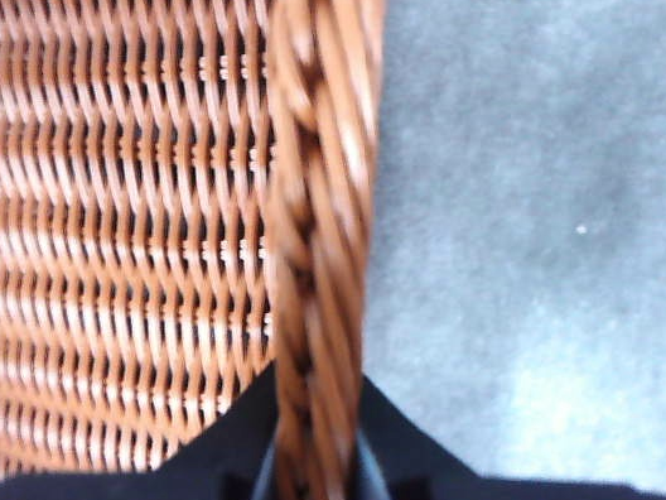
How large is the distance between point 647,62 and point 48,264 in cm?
15.5

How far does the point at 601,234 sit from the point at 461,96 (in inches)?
1.75

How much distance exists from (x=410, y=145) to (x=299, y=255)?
6.5 centimetres

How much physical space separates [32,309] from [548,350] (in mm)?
139

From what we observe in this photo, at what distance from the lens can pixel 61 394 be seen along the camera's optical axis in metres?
0.162

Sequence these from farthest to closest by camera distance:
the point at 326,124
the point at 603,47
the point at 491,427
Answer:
the point at 491,427 > the point at 603,47 > the point at 326,124

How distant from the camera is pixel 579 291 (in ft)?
0.441

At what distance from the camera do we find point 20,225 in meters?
0.156

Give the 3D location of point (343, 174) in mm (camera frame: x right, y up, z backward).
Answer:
(2, 11, -80)

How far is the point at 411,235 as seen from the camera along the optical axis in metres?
0.143

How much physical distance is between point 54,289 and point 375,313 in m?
0.089

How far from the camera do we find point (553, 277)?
135mm

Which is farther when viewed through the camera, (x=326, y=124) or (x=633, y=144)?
(x=633, y=144)

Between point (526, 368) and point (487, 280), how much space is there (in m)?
0.024

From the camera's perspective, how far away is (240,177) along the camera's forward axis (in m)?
0.142

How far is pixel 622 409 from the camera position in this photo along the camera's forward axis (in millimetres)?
137

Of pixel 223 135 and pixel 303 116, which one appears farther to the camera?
pixel 223 135

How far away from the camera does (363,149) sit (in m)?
0.080

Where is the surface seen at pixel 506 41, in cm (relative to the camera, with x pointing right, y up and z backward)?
(3.8, 4.6, -12.8)

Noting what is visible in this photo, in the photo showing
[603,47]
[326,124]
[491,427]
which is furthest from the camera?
[491,427]

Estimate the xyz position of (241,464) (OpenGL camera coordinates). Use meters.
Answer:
(-0.013, -0.030, -0.080)

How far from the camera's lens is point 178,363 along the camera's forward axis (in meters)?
0.153

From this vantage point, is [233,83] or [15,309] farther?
[15,309]
